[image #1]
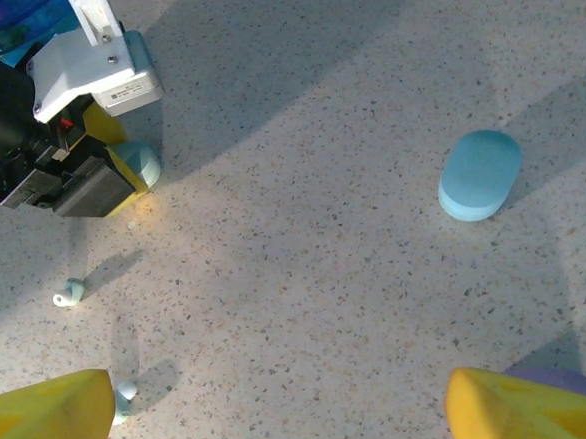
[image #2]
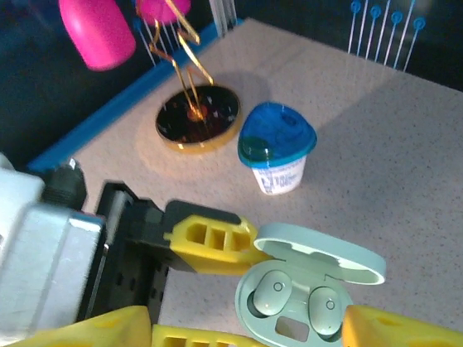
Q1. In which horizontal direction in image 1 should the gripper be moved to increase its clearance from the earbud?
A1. right

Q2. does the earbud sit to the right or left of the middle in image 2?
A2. right

